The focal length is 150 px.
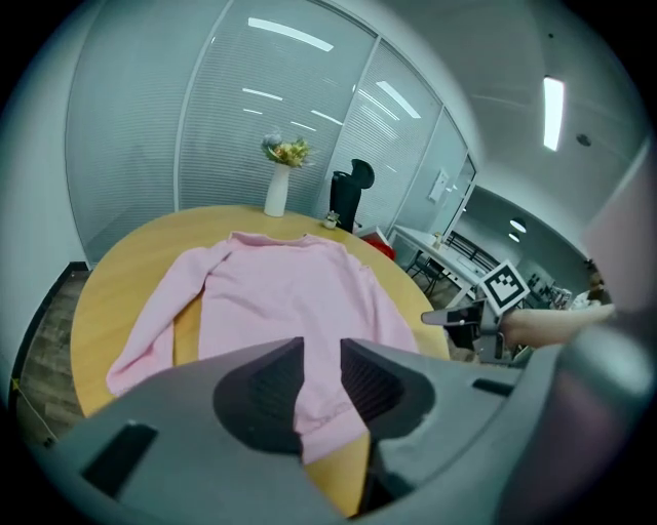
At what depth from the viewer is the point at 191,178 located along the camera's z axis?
0.77 metres

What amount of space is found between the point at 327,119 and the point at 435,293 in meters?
2.68

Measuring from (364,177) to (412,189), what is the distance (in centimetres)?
119.7

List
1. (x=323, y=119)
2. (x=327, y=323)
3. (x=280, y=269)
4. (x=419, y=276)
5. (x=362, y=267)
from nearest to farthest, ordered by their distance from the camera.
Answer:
(x=327, y=323) < (x=280, y=269) < (x=362, y=267) < (x=323, y=119) < (x=419, y=276)

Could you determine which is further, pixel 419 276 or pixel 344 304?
pixel 419 276

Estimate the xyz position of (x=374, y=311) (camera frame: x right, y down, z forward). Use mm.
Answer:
(112, 113, 340)

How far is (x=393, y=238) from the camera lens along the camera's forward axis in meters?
1.65

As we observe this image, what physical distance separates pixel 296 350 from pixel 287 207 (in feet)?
4.18

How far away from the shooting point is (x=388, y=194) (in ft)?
5.18

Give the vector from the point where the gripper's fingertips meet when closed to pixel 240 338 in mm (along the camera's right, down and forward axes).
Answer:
(-133, 60, 88)

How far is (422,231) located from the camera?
235.4 cm

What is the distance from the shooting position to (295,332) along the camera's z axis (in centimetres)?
24.4

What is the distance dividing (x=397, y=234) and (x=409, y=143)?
1007 millimetres

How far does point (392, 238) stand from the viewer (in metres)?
1.65

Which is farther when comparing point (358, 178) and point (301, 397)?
point (358, 178)

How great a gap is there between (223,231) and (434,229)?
321.5cm

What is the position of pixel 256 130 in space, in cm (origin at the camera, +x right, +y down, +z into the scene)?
(-45.5, -86.9, 78.4)

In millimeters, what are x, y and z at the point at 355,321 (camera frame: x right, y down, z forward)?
(63, 123, 306)

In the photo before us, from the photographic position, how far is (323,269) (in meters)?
0.43

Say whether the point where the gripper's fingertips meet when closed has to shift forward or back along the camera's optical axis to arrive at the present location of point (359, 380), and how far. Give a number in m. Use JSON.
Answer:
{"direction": "back", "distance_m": 0.026}

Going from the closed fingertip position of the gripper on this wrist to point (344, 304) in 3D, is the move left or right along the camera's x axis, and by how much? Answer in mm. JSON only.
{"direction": "right", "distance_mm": 35}

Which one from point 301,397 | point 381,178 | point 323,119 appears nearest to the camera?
point 301,397

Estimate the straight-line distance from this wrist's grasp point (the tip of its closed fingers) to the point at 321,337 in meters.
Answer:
0.16

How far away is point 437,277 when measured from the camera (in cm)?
178.2

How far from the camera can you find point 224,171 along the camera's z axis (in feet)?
2.80

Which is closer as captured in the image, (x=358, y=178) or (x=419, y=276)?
(x=358, y=178)

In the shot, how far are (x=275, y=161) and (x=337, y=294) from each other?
60.0 centimetres
